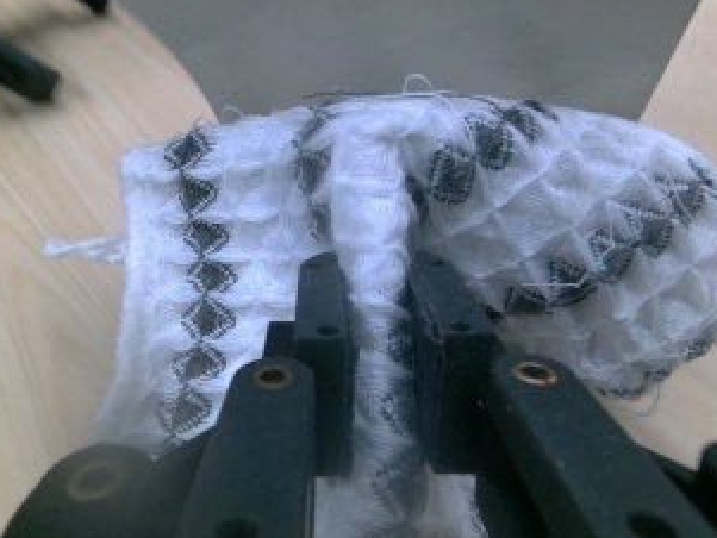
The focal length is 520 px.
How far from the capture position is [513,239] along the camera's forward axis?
11.4cm

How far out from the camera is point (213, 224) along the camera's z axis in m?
0.128

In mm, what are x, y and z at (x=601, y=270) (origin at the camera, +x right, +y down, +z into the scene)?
(51, 0, 113)

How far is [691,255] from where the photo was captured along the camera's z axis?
11.5cm

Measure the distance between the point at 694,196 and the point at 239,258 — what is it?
10.2 centimetres

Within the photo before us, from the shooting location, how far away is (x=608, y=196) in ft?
0.374

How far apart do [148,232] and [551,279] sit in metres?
0.099

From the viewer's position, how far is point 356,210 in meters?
0.100

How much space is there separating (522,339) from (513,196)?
3.3cm

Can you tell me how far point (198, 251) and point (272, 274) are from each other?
0.022 m

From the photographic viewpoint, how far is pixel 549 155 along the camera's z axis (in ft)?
0.369

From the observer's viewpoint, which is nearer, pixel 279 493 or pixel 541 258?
pixel 279 493

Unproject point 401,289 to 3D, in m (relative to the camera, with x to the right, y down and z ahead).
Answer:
(0.008, 0.004, 0.094)

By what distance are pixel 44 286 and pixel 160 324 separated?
118 millimetres

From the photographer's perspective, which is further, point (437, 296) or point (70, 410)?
point (70, 410)

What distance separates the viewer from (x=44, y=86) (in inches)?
10.29

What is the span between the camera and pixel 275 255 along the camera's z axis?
121mm

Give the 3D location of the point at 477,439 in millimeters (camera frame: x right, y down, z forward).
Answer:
(17, 25, 78)

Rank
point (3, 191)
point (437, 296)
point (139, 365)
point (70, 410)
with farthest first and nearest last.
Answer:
point (3, 191) > point (70, 410) > point (139, 365) > point (437, 296)

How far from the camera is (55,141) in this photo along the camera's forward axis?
0.254 meters

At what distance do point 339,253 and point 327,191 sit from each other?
0.053ft

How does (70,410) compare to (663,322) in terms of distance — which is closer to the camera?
(663,322)

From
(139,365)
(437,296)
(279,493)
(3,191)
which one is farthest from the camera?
(3,191)
